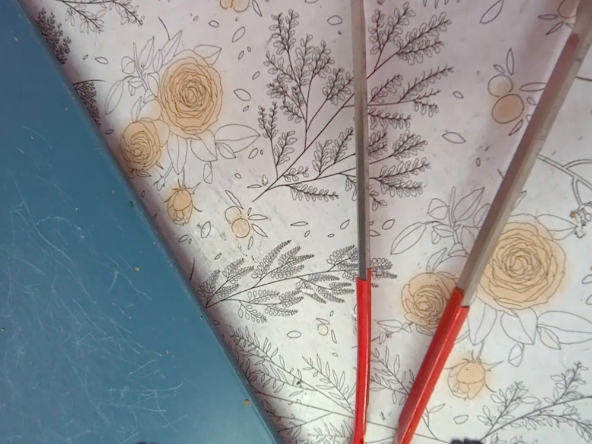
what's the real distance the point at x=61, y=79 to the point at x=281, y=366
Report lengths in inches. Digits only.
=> 7.7
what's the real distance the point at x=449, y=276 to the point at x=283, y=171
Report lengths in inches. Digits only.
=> 3.8
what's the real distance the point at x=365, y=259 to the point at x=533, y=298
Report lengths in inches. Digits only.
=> 3.1
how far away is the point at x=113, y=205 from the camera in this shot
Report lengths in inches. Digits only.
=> 9.4
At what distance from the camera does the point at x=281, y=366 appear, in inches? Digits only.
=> 8.7
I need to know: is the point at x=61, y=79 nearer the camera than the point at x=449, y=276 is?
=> No
